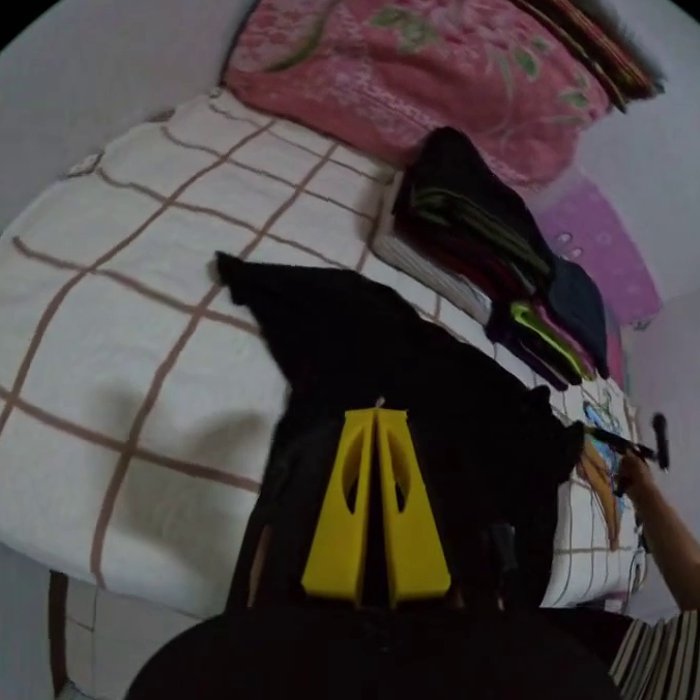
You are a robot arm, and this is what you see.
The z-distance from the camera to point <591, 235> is 112.3 centimetres.
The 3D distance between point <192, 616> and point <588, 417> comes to 115.7 centimetres.
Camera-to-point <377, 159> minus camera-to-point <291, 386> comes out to 33.3 centimetres.
